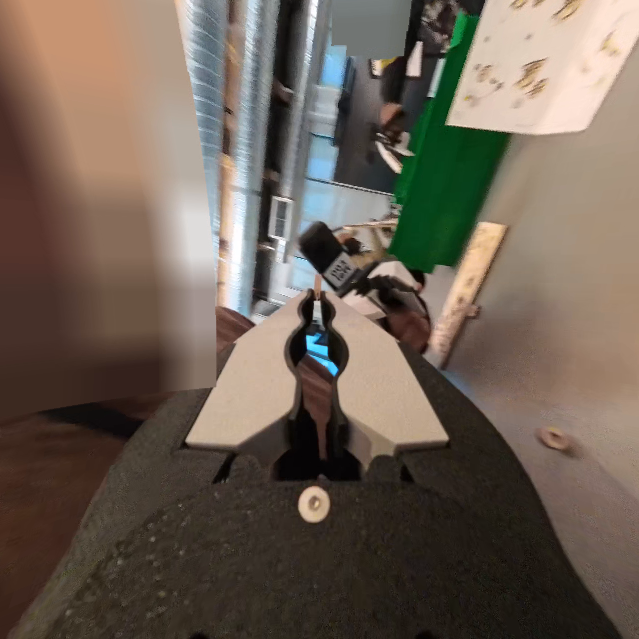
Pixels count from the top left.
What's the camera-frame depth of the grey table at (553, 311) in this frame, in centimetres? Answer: About 14.9 centimetres
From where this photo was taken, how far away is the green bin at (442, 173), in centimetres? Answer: About 36.3 centimetres
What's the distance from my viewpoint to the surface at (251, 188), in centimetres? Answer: About 348.7 centimetres
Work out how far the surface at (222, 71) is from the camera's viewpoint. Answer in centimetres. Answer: About 249.9 centimetres
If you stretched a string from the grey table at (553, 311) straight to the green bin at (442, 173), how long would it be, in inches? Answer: About 11.4 inches
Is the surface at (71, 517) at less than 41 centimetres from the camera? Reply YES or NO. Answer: YES
